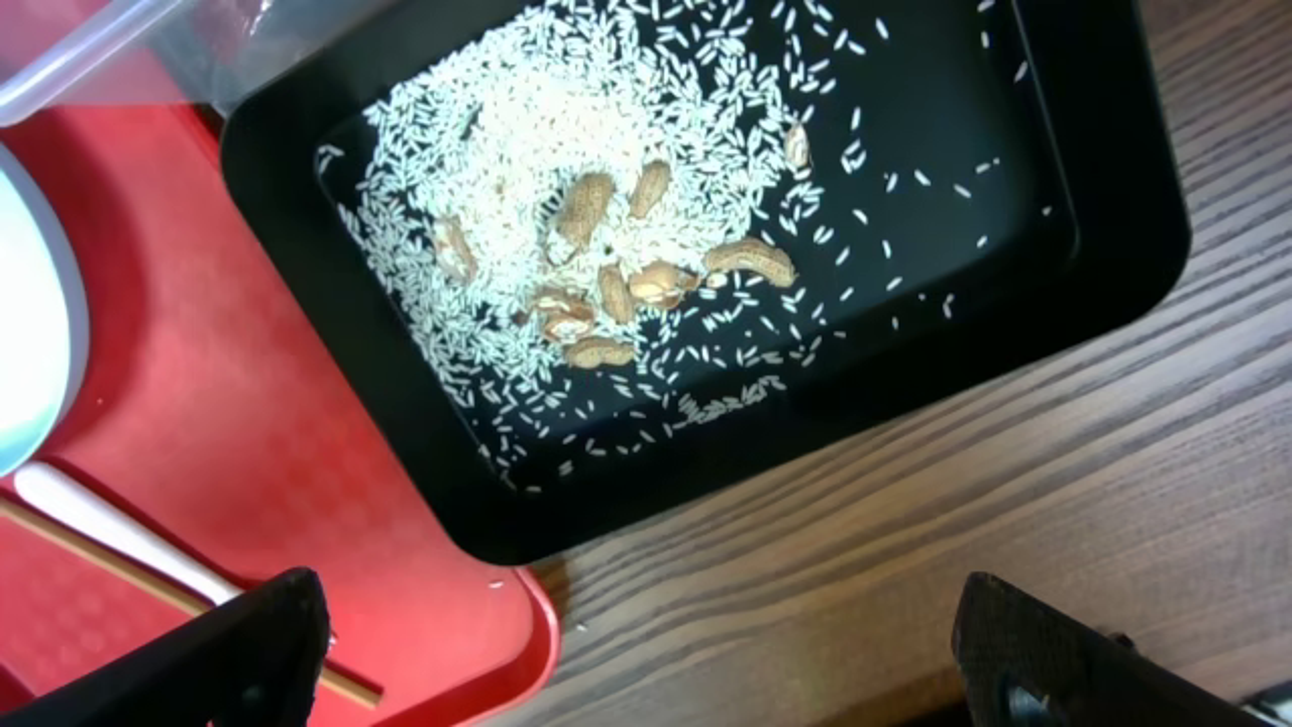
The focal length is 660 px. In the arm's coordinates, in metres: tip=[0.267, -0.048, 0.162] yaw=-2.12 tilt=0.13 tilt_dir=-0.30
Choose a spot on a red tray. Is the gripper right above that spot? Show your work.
Red tray: pixel (217, 433)
Spot straight below the gripper: (656, 325)
Error right in the picture ≈ -0.191 m
Error up in the picture ≈ -0.054 m
Picture right, in the arm's axes = (cos(yaw), sin(yaw)) = (cos(-2.12), sin(-2.12)) = (-0.522, -0.853)
Picture up, in the arm's axes = (-sin(yaw), cos(yaw)) = (0.853, -0.522)
Move = error right × picture right + error up × picture up = -0.191 × (-0.522, -0.853) + (-0.054) × (0.853, -0.522) = (0.054, 0.191) m
Goal = tip + move = (0.267, -0.048) + (0.054, 0.191) = (0.321, 0.143) m
Distance to move = √(0.054² + 0.191²) = 0.198 m
Lined up (within 0.02 m)? 0.198 ≥ 0.02, so no
